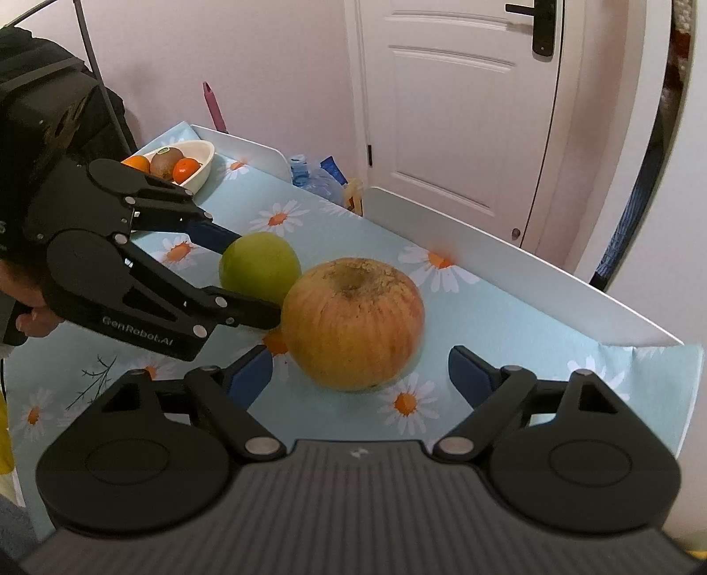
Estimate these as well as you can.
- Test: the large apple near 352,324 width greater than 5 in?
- no
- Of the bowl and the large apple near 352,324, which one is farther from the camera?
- the bowl
